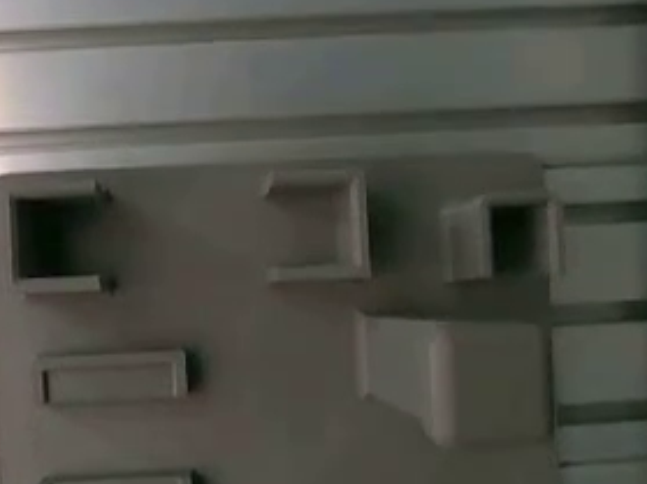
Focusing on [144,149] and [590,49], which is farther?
[590,49]

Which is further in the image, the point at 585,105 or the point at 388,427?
the point at 585,105

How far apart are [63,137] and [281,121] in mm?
86

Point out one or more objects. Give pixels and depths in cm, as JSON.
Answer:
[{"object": "grey holder plate", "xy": [263, 408], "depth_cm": 35.1}]

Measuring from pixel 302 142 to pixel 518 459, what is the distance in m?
0.15

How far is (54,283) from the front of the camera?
30.6cm

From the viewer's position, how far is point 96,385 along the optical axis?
0.34 meters

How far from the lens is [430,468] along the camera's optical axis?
36.0 cm

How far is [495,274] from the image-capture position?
1.180 feet

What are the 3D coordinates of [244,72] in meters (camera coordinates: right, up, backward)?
(-0.032, 0.066, -0.365)

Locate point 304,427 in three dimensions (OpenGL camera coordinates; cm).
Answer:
(-0.8, -7.1, -35.3)

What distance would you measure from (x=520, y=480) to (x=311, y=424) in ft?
0.28

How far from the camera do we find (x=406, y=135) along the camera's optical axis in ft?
1.22

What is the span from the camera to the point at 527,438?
0.22 meters

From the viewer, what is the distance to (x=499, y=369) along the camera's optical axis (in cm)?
22.3

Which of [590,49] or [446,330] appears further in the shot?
[590,49]

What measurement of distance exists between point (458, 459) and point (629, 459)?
7.1 cm

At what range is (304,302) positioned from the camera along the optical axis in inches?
14.00
